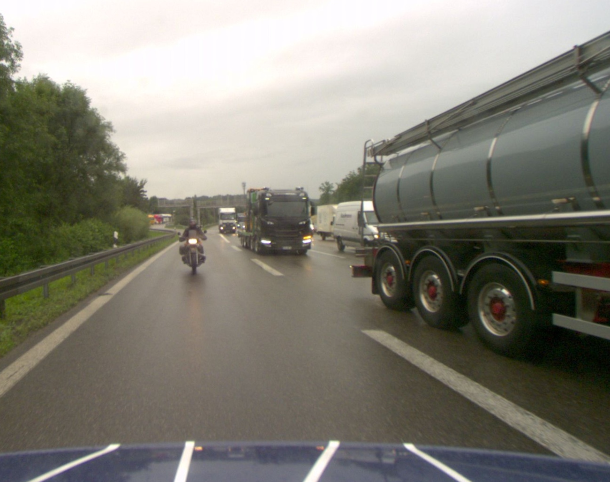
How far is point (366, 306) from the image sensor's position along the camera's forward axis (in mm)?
8878

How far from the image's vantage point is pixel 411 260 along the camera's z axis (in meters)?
7.19

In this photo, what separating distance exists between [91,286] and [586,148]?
31.2 feet

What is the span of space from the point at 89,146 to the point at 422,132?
62.8 feet

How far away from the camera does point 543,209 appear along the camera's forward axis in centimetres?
527

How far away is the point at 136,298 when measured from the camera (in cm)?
918

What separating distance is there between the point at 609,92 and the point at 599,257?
1.57 meters

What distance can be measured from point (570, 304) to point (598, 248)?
2.89ft

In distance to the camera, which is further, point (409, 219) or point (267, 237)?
point (267, 237)

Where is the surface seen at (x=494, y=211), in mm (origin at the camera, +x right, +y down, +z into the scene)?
(2147, -367, 5953)

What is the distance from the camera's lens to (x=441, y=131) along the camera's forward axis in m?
6.79

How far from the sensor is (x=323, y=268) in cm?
1574

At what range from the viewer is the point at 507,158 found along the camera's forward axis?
5666 millimetres

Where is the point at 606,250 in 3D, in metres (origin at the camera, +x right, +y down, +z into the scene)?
(2.69, 0.08, 4.95)

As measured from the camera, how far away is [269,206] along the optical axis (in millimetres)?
22675

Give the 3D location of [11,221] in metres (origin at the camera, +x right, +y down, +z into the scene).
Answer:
(-12.57, -0.80, 15.81)

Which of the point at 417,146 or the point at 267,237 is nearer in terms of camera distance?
the point at 417,146

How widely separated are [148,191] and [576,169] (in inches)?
2812

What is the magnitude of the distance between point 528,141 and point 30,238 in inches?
807

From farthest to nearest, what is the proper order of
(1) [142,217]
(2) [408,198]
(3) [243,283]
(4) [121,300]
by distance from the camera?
(1) [142,217], (3) [243,283], (4) [121,300], (2) [408,198]

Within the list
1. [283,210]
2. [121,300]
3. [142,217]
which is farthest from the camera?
[142,217]

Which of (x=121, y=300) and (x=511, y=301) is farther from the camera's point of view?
(x=121, y=300)

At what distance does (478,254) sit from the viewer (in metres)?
6.41
